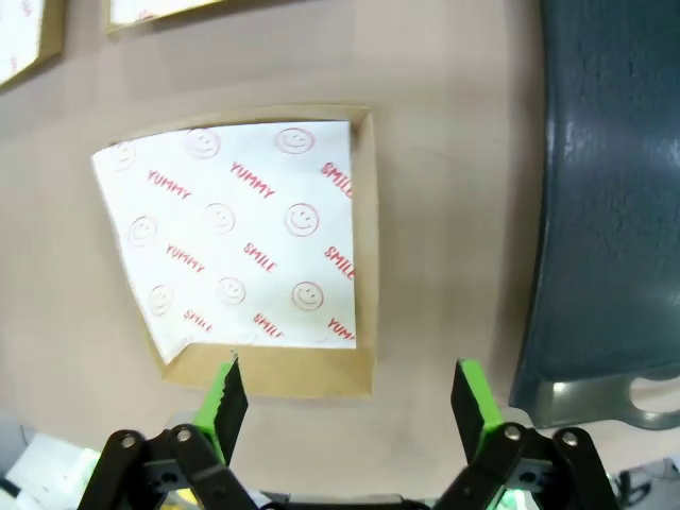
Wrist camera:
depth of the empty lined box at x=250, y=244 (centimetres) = 20.5
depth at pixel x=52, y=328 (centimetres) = 25.1
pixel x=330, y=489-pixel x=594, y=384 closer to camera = pixel x=594, y=384
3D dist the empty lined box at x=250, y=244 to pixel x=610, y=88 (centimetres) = 21.0
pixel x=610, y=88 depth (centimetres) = 14.7
